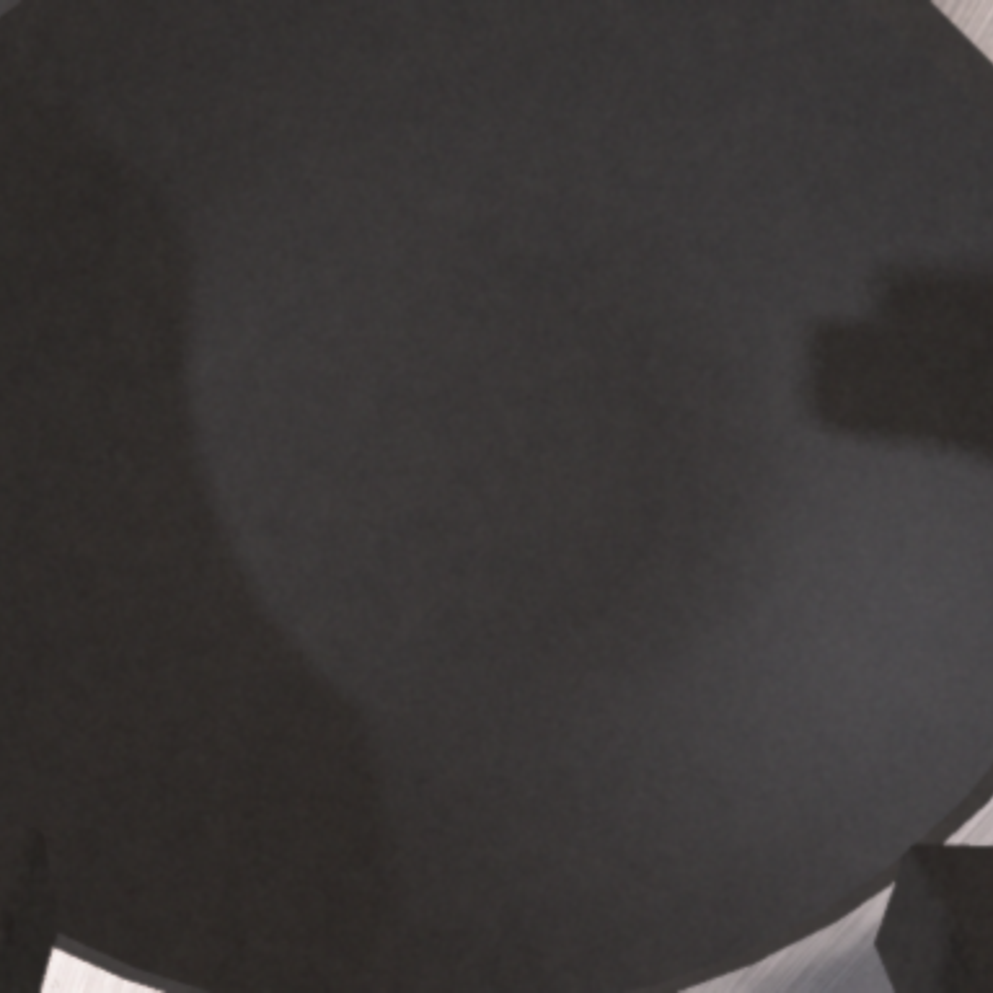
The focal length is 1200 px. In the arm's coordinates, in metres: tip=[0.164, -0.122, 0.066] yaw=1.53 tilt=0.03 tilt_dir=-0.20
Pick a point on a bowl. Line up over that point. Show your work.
Bowl: pixel (409, 471)
Going straight down, the gripper lands at: (446, 530)
Offset right in the image ≈ -0.005 m
Offset up in the image ≈ 0.009 m
Image right, in the arm's axes = (cos(yaw), sin(yaw)) = (cos(1.53), sin(1.53)) = (0.041, 0.999)
Image up, in the arm's axes = (-sin(yaw), cos(yaw)) = (-0.999, 0.041)
Move = offset right × image right + offset up × image up = -0.005 × (0.041, 0.999) + 0.009 × (-0.999, 0.041) = (-0.009, -0.005) m
New position = tip + move = (0.164, -0.122) + (-0.009, -0.005) = (0.155, -0.127) m
Distance to move = √((-0.009)² + (-0.005)²) = 0.010 m
Lined up already (within 0.02 m)? 0.010 < 0.02, so yes
